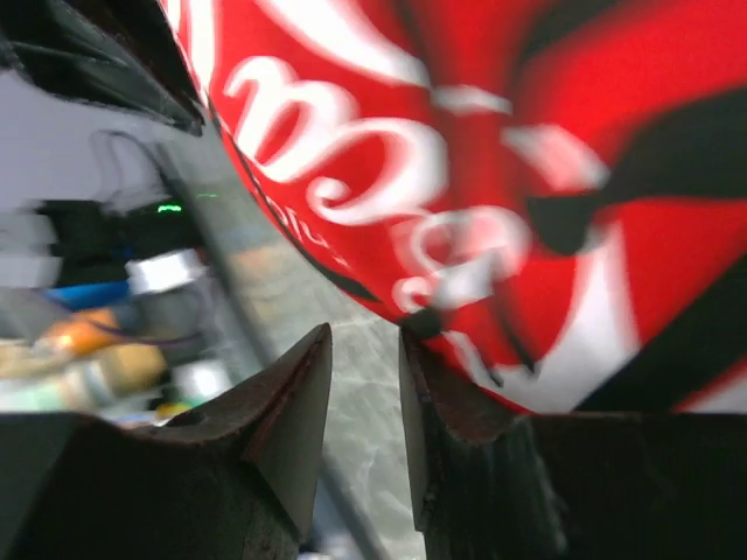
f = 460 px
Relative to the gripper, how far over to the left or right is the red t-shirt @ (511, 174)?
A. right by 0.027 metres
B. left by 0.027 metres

A. right by 0.027 metres

